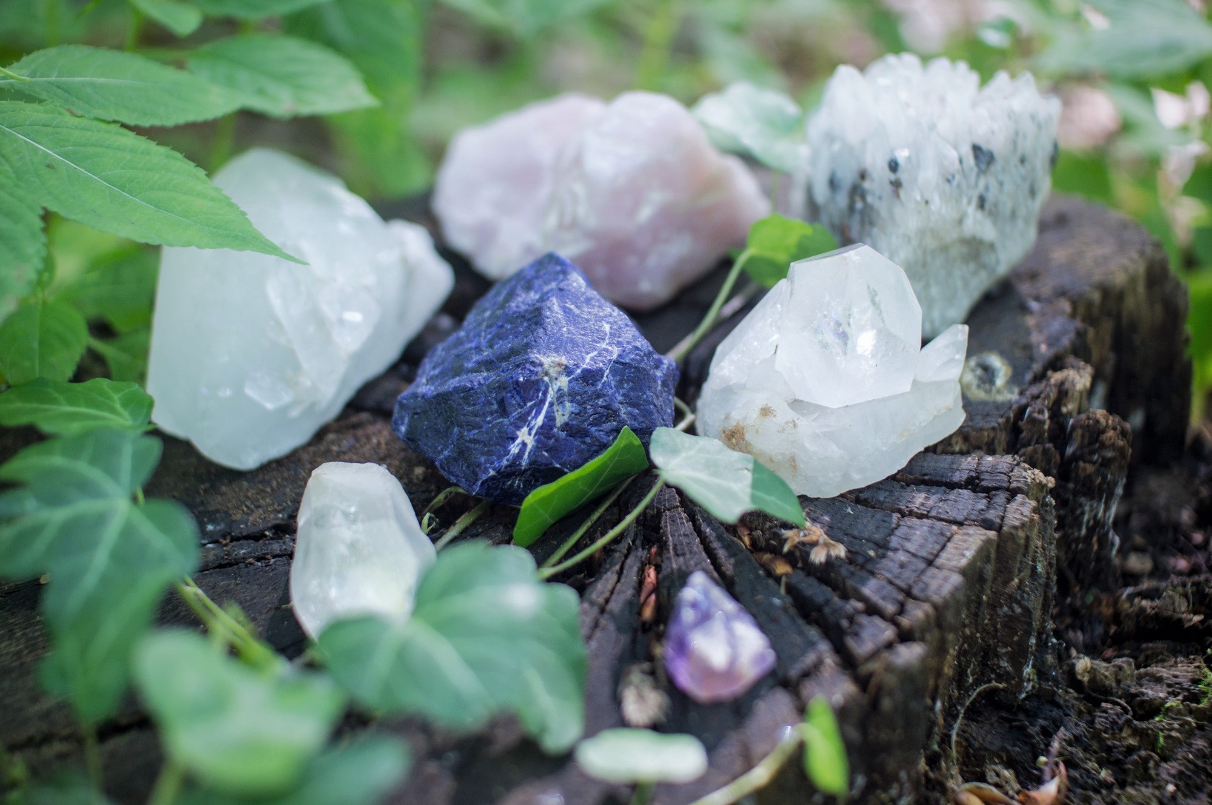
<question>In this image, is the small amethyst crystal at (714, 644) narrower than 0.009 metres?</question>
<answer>Nope.</answer>
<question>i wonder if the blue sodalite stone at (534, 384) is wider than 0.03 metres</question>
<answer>Yep.</answer>
